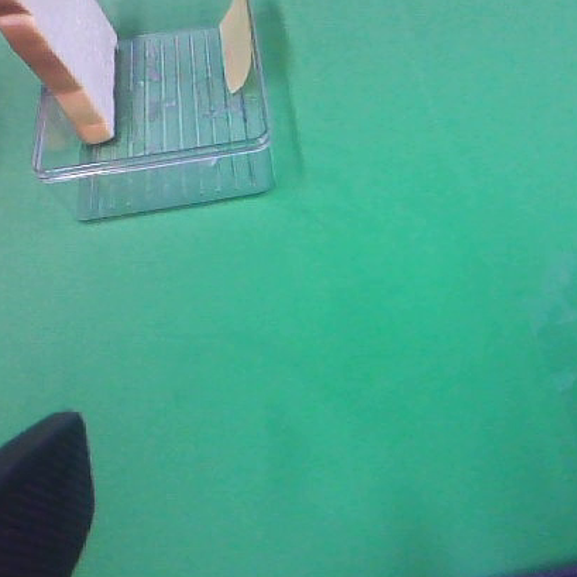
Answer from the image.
the bread slice at (38, 2) approach-axis distance ahead of gripper ... 32 centimetres
the bread slice at (38, 2) left or right of hand ... left
Own-frame vertical gripper shift toward the bread slice at (38, 2) ... up
